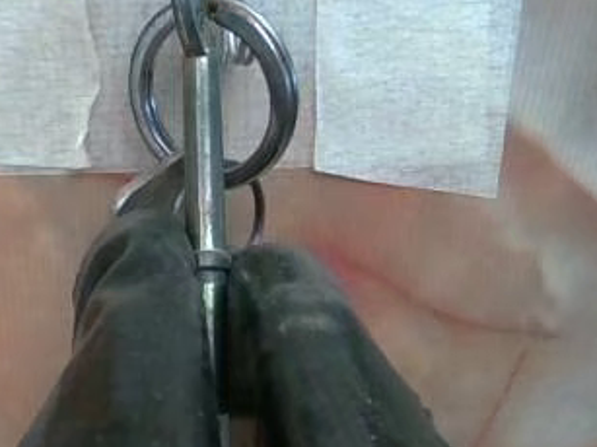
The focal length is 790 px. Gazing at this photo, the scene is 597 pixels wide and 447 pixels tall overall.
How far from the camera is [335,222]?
0.136 m

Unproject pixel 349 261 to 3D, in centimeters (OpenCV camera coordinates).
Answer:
(0.8, 0.7, 13.9)

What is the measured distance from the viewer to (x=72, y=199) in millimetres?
130

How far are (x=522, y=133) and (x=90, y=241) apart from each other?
74mm

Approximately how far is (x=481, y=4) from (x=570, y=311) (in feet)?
0.192

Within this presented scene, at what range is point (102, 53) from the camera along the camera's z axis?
0.123 m

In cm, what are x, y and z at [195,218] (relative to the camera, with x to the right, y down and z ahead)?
(-1.5, -0.1, 11.4)

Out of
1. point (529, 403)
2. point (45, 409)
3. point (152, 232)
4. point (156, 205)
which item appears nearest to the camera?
point (45, 409)

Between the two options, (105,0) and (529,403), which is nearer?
(105,0)

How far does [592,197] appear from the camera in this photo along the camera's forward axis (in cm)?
14.6

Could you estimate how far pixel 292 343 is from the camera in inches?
2.78

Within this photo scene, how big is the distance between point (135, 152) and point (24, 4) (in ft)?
0.093

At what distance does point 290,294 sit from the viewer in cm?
7.8

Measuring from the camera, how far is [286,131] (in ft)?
0.396

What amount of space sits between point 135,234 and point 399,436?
0.052 metres

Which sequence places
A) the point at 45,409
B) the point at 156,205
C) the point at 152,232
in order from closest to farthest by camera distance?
the point at 45,409 → the point at 152,232 → the point at 156,205

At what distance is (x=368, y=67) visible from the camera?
0.426 feet

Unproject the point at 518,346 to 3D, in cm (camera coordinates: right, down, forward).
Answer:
(4.0, 2.3, 15.3)

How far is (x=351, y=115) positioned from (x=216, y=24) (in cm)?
2.6

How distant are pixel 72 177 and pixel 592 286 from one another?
9.5 centimetres

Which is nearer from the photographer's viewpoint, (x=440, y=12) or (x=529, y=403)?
(x=440, y=12)

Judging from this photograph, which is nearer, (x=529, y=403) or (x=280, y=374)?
(x=280, y=374)

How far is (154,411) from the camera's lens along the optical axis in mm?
61
